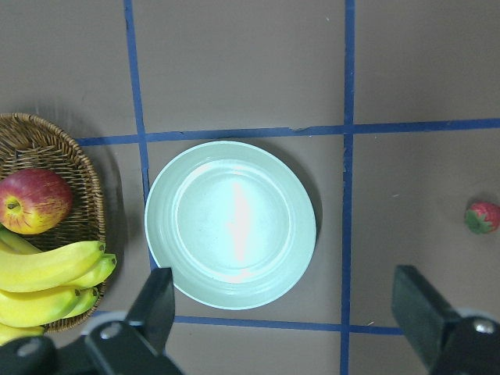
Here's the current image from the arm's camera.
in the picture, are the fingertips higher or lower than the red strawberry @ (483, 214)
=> lower
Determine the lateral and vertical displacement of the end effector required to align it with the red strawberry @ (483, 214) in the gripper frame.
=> 210 millimetres right and 31 millimetres down
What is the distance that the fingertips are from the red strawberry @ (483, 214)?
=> approximately 296 millimetres
